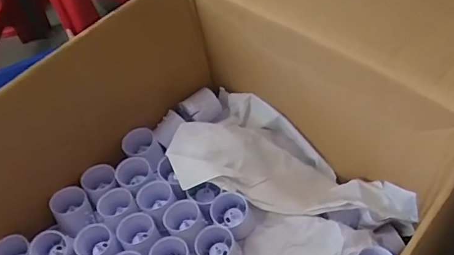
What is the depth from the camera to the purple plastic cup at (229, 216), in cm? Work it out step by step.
Opposite edges: (214, 198), (253, 229)
Real size across the view ≈ 6.9 cm
Apparent size = sqrt((253 - 214)^2 + (229 - 198)^2) = 50 px
Focal length ≈ 460 px
Depth = focal length * real size / apparent size = 460 * 6.9 / 50 = 63.5 cm
